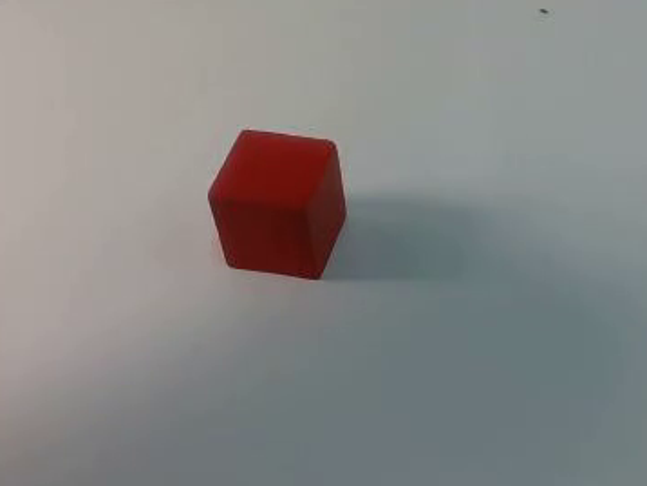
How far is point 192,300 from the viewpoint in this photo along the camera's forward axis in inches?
21.21

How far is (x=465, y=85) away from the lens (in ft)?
2.078

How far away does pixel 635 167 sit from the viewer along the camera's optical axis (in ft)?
1.867

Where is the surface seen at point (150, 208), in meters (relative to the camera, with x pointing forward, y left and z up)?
(0.589, 0.090, 0.017)

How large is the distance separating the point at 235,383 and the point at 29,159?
208mm

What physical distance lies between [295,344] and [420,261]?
77 millimetres

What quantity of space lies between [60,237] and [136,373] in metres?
0.106

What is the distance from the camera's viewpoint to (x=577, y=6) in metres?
0.675

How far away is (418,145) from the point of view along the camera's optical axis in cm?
60.1

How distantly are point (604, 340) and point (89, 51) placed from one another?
374 mm

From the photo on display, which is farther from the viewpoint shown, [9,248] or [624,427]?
[9,248]

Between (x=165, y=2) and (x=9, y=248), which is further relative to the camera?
(x=165, y=2)

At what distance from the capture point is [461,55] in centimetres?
65.4

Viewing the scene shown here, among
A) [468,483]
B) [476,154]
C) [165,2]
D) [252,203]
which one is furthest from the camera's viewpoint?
[165,2]

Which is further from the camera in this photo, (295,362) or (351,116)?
(351,116)

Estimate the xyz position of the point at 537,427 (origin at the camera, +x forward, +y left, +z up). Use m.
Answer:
(0.461, -0.091, -0.079)

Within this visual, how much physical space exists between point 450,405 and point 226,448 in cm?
9.9

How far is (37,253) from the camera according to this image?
0.574 metres

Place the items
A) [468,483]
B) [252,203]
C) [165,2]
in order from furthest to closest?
[165,2] → [252,203] → [468,483]

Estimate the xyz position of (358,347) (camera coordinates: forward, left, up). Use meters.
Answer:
(0.505, -0.016, -0.048)

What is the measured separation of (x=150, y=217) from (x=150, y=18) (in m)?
0.183

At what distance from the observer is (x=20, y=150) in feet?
2.081

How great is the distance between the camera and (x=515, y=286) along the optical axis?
1.706 ft
